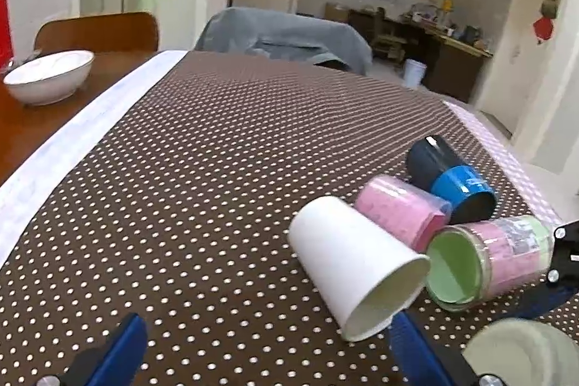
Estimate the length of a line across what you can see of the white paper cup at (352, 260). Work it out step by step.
Actual size ≈ 6.0 cm
Opposite edges: (325, 303), (376, 225)
Size in the image = √((376 - 325)² + (303 - 225)²) = 93 px
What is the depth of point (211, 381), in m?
0.18
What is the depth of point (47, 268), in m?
0.21
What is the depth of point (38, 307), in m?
0.19
